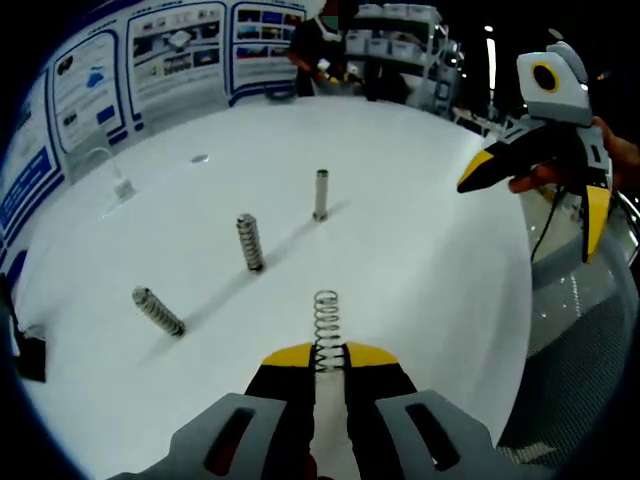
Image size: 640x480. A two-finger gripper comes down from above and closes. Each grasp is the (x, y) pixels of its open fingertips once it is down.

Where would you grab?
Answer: [[308, 199], [332, 195]]

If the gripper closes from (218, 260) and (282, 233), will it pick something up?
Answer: Yes

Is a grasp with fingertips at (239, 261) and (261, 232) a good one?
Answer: Yes

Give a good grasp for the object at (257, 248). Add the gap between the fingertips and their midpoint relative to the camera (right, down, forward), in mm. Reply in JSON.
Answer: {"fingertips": [[236, 244], [267, 248]], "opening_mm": 28, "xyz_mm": [-59, 1, 166]}

